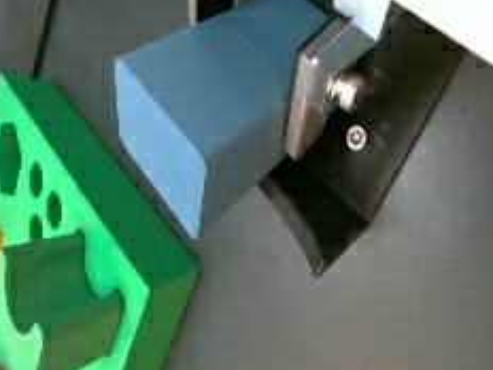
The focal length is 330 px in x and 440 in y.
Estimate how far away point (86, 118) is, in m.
0.313
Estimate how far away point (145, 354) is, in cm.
22.7
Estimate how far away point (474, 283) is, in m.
0.151
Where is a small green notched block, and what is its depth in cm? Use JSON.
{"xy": [83, 305], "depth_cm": 19.3}
